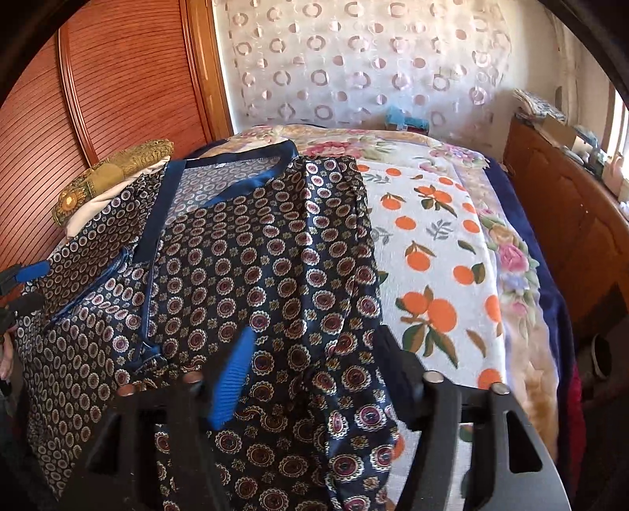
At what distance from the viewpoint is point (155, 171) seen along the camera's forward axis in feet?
1.120

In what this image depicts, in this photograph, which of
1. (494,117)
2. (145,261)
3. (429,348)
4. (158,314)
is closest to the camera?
(429,348)

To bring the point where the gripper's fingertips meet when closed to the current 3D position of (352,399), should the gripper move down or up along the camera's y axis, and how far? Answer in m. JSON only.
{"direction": "down", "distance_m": 0.036}

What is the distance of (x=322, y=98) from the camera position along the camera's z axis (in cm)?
159.7

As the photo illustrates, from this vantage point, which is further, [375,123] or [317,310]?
[375,123]

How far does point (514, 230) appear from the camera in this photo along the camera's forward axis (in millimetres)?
581

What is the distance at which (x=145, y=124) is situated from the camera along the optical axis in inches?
28.23

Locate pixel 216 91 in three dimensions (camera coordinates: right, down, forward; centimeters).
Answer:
(-86.6, -153.4, 160.9)

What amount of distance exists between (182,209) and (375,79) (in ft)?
5.944

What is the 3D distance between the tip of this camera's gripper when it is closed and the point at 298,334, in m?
0.026

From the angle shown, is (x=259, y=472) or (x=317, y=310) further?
(x=317, y=310)

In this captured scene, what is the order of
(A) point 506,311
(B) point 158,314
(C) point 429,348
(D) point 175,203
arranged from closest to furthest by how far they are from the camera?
1. (C) point 429,348
2. (B) point 158,314
3. (D) point 175,203
4. (A) point 506,311

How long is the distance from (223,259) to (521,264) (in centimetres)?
72.0

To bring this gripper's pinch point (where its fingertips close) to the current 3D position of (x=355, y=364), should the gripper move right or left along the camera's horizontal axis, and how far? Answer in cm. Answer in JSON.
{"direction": "right", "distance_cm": 2.3}

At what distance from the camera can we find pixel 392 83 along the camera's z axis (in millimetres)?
1358

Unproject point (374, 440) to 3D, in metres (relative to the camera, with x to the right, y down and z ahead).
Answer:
(0.031, 0.089, 0.099)

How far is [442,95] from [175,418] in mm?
2012

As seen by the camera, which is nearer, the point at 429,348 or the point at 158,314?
the point at 429,348

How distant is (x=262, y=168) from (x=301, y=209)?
136 mm

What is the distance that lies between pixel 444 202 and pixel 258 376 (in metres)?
0.256

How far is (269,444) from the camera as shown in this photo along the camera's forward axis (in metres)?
0.106

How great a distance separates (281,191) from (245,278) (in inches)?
4.77

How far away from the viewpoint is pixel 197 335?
0.154 m

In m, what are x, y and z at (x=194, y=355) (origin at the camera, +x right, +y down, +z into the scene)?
(-0.082, 0.061, 0.145)

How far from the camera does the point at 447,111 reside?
1336mm

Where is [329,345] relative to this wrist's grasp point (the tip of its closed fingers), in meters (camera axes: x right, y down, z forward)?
(0.008, 0.012, 0.015)

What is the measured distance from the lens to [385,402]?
0.377ft
